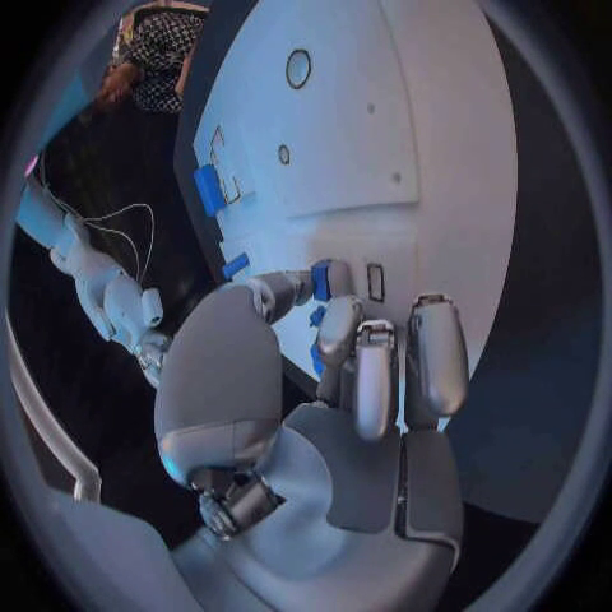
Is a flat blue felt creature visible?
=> No
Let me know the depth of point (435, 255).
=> That's 79 millimetres.
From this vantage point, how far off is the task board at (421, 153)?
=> Roughly 61 millimetres.
